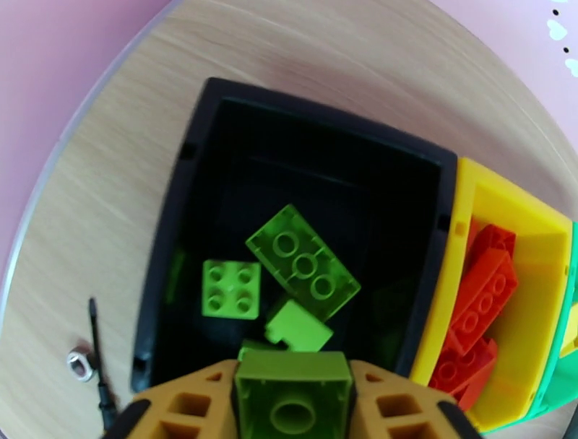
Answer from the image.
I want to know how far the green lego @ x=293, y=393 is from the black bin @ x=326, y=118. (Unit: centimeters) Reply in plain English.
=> My estimate is 10.1 centimeters.
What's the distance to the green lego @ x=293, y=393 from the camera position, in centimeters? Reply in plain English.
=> 6.8 centimeters or so.
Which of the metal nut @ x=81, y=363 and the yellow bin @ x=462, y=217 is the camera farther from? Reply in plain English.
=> It's the metal nut.
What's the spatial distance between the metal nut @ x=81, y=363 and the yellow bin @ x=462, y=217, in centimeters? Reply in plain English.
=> About 25.9 centimeters.
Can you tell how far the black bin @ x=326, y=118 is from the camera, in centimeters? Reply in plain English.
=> The depth is 11.9 centimeters.
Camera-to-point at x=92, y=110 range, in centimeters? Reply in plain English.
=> Maybe 18.2 centimeters.
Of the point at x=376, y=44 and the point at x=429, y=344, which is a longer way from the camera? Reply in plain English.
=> The point at x=376, y=44 is the more distant one.
